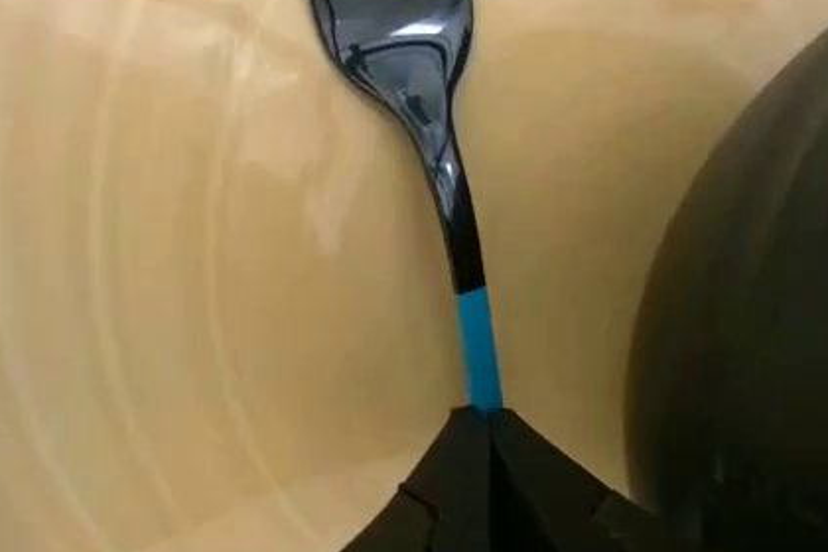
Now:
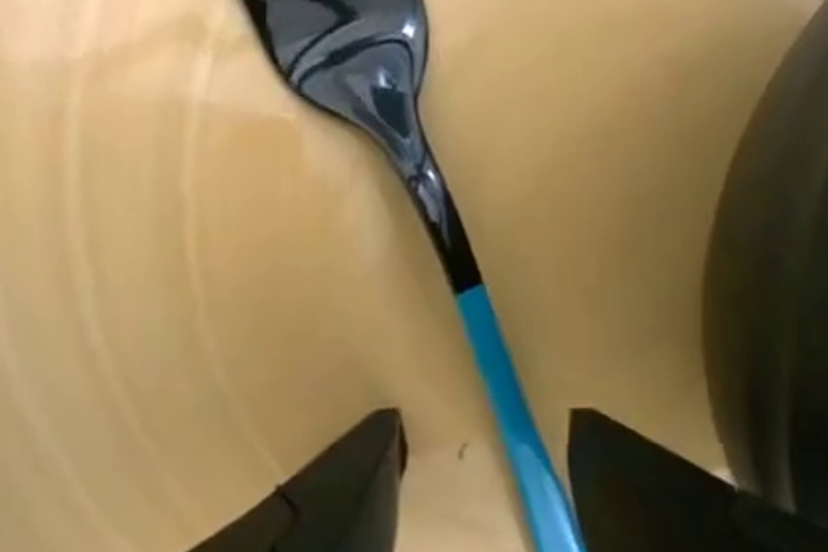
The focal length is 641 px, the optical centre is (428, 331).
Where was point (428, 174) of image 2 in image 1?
moved
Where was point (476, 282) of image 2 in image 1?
moved
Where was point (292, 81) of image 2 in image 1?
moved
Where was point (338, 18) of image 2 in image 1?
moved
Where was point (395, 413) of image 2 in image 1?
on the gripper
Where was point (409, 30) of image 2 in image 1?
moved
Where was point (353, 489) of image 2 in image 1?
on the gripper
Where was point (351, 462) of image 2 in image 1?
on the gripper
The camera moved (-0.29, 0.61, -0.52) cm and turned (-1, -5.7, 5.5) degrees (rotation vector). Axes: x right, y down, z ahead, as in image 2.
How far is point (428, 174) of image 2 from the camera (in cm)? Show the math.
Same point in image 1: it moved, so can't triangulate
Estimated depth ≈ 9.7 cm
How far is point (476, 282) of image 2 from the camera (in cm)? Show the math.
Same point in image 1: it moved, so can't triangulate
Estimated depth ≈ 10.3 cm
